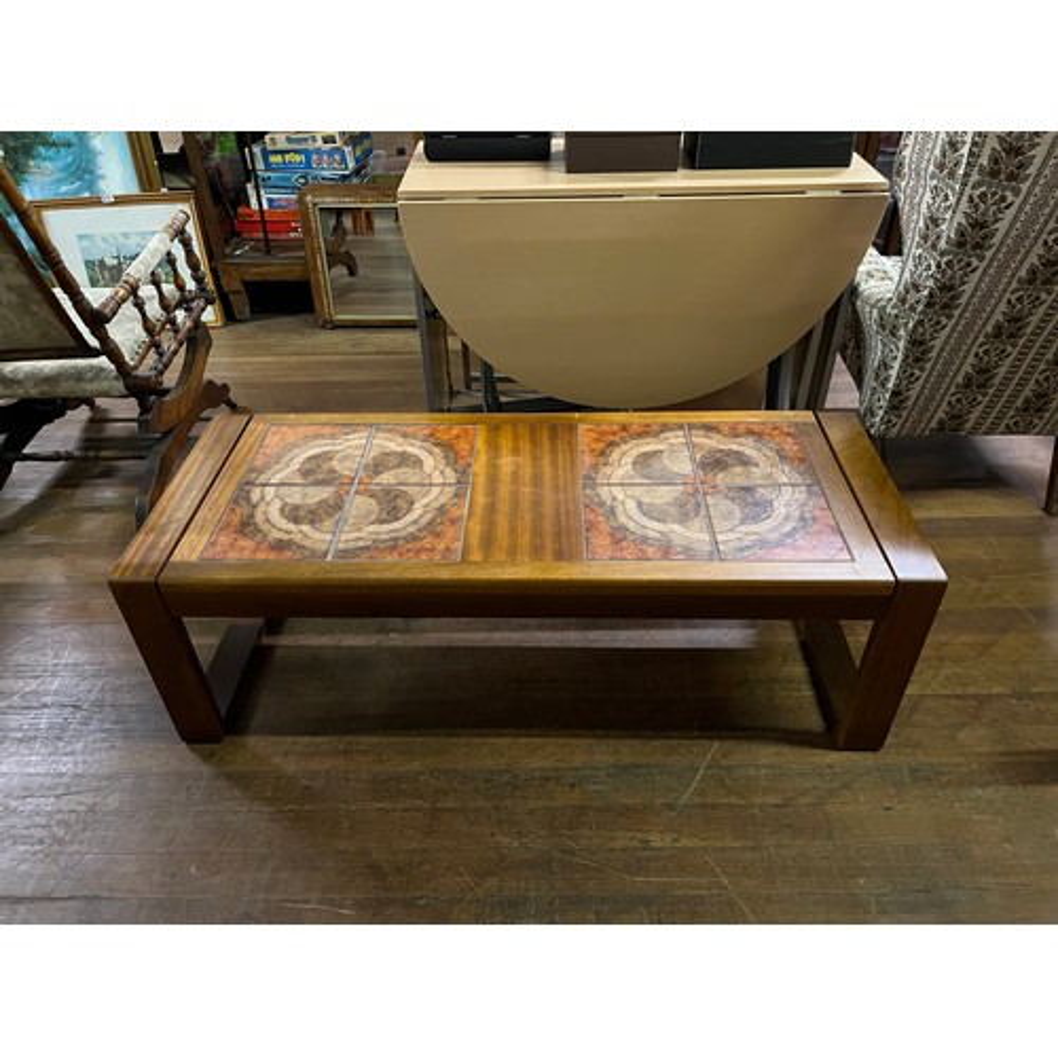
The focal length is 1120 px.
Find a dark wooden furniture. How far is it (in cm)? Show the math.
Location: (536, 540)
Edges: (136, 540), (929, 553)
Size in the image = sqrt((929 - 136)^2 + (553 - 540)^2) = 793 px
Physical size: about 122.5 cm
Distance = focal length * physical size / size in the image = 1120 * 122.5 / 793 = 173.0 cm
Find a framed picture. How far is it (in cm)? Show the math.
Location: (117, 235)
Edges: (41, 221), (202, 246)
Size in the image = sqrt((202 - 41)^2 + (246 - 221)^2) = 163 px
Physical size: about 42.3 cm
Distance = focal length * physical size / size in the image = 1120 * 42.3 / 163 = 290.7 cm
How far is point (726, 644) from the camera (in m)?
2.016
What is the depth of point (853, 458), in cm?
183.8
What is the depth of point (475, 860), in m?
1.690
